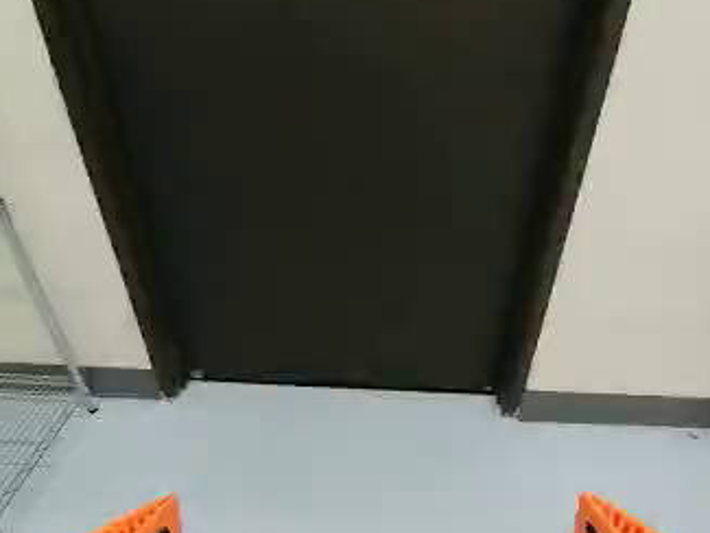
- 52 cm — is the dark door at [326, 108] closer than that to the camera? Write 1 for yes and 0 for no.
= 0
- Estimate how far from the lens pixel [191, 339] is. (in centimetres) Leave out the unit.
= 138.7
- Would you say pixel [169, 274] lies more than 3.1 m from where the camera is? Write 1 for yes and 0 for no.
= 0
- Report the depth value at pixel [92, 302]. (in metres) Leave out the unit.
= 1.284
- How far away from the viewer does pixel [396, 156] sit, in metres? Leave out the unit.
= 1.137
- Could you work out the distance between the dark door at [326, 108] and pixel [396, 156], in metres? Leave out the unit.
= 0.163
